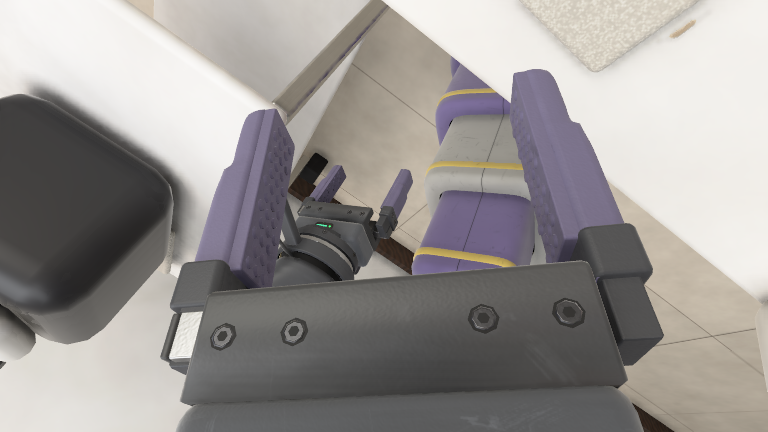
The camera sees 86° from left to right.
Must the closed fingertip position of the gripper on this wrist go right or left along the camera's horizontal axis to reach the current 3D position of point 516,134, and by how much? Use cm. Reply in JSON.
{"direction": "right", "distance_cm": 3.4}

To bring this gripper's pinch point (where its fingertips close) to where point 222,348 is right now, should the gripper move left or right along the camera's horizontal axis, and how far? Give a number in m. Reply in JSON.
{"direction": "left", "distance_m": 0.031}

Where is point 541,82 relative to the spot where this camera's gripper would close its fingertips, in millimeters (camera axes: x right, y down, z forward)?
(38, -3, -17)

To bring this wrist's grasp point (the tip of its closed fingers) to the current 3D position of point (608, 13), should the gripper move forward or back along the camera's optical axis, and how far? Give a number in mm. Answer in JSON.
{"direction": "forward", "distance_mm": 163}

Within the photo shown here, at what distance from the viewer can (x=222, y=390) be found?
66 mm

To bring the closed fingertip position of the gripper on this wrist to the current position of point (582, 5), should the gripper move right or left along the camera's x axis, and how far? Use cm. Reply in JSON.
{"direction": "right", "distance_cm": 13.7}

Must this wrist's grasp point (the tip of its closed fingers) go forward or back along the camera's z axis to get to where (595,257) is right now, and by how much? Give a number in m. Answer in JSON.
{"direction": "back", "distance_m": 0.049}

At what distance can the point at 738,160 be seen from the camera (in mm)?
343

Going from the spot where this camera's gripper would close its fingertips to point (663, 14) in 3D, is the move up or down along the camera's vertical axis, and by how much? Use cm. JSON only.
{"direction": "up", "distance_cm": 10.4}

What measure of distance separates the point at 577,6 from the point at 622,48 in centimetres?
4.6

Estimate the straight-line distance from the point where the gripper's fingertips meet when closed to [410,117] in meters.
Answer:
1.34

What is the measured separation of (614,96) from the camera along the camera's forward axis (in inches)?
13.53

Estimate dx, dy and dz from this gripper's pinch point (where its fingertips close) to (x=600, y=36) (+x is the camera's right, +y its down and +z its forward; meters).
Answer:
(0.155, -0.099, 0.175)

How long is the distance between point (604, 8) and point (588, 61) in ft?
0.13

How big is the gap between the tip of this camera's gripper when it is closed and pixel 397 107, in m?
1.34

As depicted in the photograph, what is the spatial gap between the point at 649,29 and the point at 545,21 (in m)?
0.07

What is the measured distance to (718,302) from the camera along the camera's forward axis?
59.31 inches

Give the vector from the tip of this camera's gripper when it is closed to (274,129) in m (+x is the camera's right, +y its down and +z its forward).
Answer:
(-0.035, 0.006, -0.005)

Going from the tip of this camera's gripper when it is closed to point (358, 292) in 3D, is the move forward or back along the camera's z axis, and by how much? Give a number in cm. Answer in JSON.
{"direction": "back", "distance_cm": 5.4}

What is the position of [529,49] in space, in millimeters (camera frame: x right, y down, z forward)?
(121, -138, 342)
